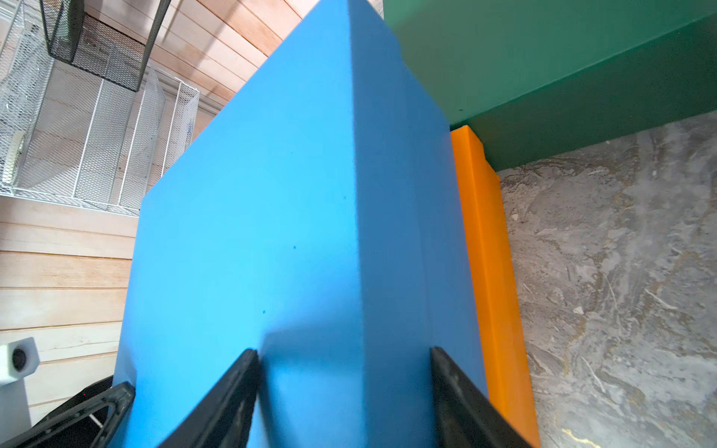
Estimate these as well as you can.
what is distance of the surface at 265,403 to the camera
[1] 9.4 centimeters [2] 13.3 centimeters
[1] 9.4 centimeters
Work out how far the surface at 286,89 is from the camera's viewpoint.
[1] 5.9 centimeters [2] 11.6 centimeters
[2] 11.6 centimeters
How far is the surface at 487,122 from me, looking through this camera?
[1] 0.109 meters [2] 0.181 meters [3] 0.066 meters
[2] 0.181 meters
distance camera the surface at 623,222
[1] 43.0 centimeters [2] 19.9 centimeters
[2] 19.9 centimeters
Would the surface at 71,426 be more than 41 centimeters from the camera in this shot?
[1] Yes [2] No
[2] No
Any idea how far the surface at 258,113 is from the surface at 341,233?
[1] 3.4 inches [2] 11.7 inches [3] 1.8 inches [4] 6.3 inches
[1] 3.4 inches
